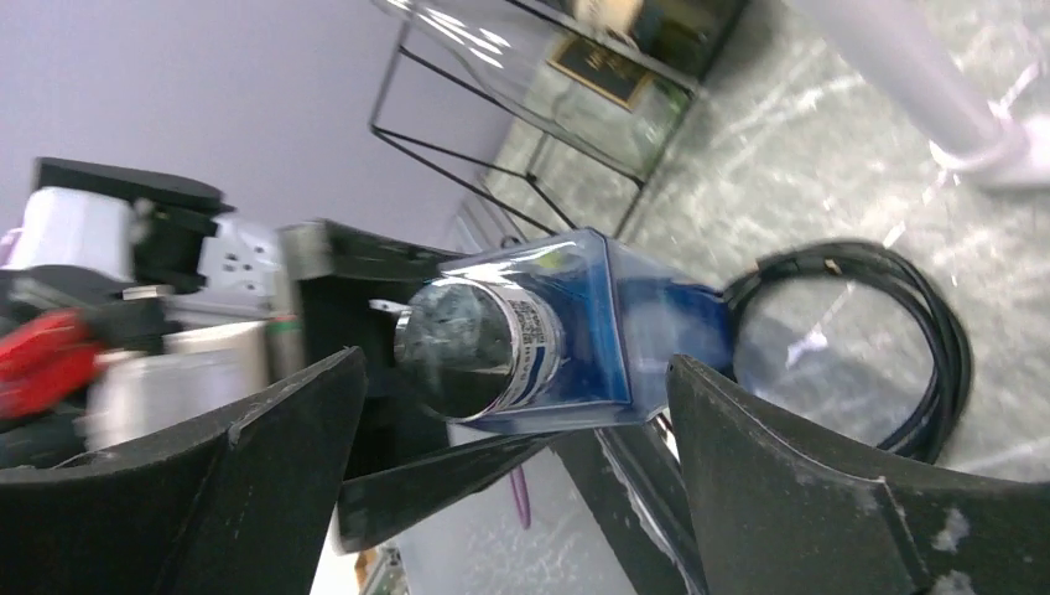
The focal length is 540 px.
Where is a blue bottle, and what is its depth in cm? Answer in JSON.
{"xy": [545, 331], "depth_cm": 16.3}
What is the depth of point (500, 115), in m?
0.748
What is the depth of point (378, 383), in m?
0.208
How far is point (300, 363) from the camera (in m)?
0.169
